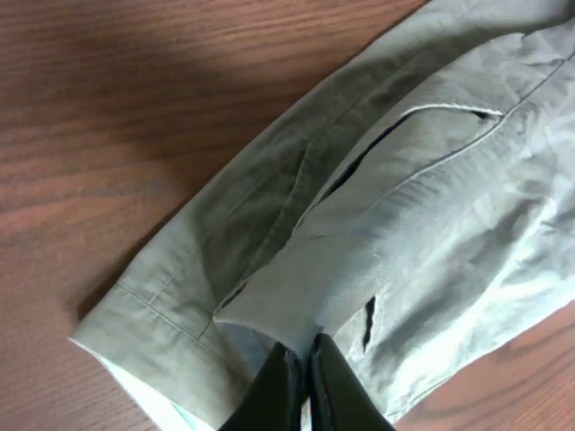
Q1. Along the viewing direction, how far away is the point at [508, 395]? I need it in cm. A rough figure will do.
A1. Estimated at 32 centimeters.

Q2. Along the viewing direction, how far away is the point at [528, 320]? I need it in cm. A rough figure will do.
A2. Estimated at 32 centimeters.

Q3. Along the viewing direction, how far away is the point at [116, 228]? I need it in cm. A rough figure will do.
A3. Estimated at 25 centimeters.

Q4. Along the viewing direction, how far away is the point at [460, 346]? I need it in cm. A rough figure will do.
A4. Estimated at 31 centimeters.

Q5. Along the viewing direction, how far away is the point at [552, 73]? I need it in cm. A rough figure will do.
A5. Estimated at 31 centimeters.

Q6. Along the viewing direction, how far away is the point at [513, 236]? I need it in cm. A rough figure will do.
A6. Estimated at 30 centimeters.

